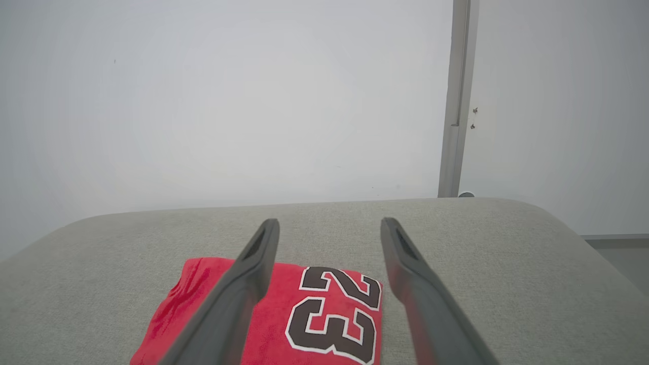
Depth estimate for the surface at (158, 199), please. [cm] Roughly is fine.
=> 82 centimeters
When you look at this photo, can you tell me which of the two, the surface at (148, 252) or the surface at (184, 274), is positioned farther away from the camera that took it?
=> the surface at (148, 252)
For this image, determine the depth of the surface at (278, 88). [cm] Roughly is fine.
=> 64 centimeters
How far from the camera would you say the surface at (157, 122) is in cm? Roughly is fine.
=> 70 centimeters
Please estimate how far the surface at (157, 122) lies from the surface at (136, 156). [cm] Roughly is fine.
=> 15 centimeters
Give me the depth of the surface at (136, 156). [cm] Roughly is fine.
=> 76 centimeters
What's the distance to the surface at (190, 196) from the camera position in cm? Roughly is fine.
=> 81 centimeters
